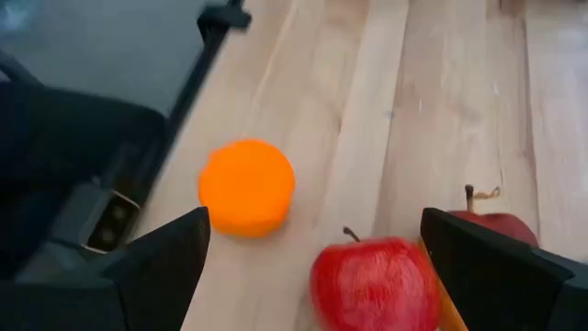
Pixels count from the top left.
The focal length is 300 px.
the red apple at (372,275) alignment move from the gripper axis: 34 millimeters to the right; 57 millimeters down
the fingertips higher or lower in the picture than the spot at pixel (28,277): higher
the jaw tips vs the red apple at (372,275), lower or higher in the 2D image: higher
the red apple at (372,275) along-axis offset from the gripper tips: 36 millimeters
